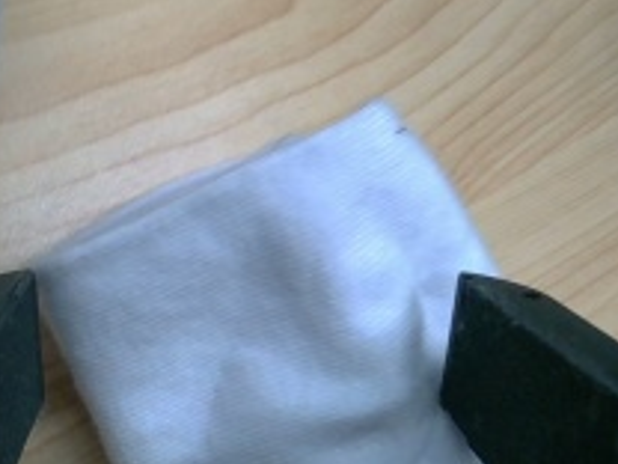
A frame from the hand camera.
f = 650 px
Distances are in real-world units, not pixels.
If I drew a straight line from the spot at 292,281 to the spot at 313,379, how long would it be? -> 23 mm
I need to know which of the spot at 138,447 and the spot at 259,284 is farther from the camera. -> The spot at 259,284
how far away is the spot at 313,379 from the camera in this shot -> 141 mm
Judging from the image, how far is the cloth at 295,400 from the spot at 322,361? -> 12 mm
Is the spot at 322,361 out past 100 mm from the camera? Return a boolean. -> True
